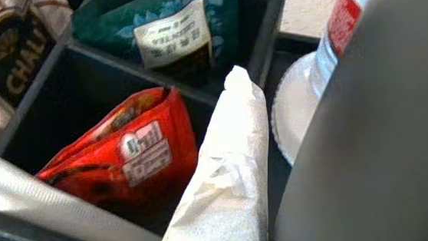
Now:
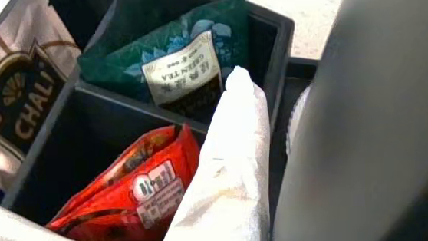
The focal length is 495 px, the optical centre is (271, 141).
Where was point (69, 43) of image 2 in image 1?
[62, 3]
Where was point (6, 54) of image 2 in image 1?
[0, 8]
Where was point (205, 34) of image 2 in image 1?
[197, 1]
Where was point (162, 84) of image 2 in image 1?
[152, 49]
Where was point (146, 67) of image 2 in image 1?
[137, 31]
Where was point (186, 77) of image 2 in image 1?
[176, 42]
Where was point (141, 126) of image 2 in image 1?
[130, 85]
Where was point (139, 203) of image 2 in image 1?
[126, 160]
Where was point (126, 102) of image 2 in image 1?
[116, 62]
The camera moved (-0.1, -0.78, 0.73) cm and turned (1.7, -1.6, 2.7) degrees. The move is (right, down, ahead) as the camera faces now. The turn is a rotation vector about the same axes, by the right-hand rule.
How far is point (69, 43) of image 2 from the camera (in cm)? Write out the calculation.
Match in image 1: (62, 3)
Lens distortion: small
Without the rotation = (62, 3) rotated by (-1.7, 1.6, -2.7) degrees = (74, 30)
Shift in y = 30 - 43 = -13 px
Pixels from centre = 30 - 141 = -111 px
Depth = (focal length · move down - pixels from centre · move ahead) / shift = (495 · (-0.78) - (-111) · 0.73) / (-13) = (-386.1 - (-81.03)) / (-13) = -305.07 / (-13) = 23.5 cm
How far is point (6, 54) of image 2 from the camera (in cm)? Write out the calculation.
Match in image 1: (0, 8)
Lens distortion: small
Without the rotation = (0, 8) rotated by (-1.7, 1.6, -2.7) degrees = (14, 38)
Shift in y = 38 - 54 = -16 px
Pixels from centre = 38 - 141 = -103 px
Depth = (focal length · move down - pixels from centre · move ahead) / shift = (495 · (-0.78) - (-103) · 0.73) / (-16) = (-386.1 - (-75.19)) / (-16) = -310.91 / (-16) = 19.4 cm
